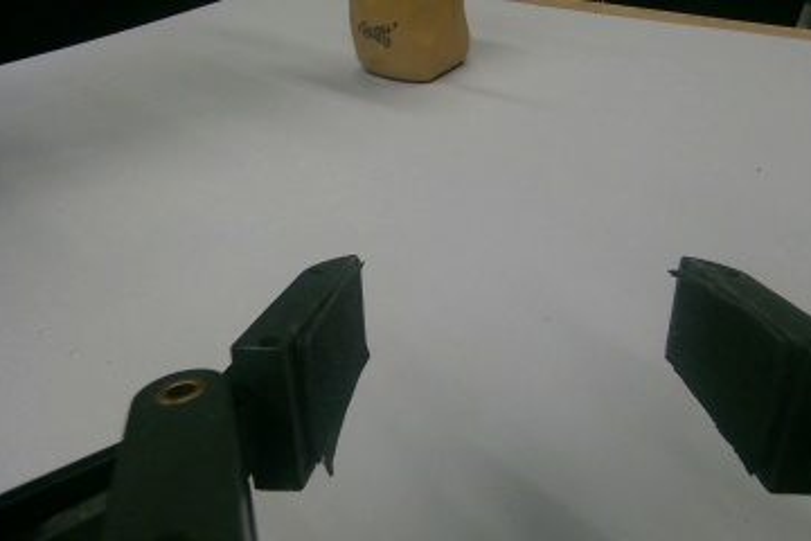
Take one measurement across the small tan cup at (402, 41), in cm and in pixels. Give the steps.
Actual size ≈ 8.0 cm
Endpoints: (354, 41), (469, 41)
Size in pixels = 469 − 354 = 115 px
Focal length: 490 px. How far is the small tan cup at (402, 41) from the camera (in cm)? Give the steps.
Depth = focal length × actual size ÷ size in pixels = 490 × 8.0 ÷ 115 = 34.1 cm
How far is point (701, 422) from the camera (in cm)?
14.2
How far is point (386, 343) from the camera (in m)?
0.173
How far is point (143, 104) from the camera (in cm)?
34.2
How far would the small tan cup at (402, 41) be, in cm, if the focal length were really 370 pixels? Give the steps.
Depth = focal length × actual size ÷ size in pixels = 370 × 8.0 ÷ 115 = 25.7 cm
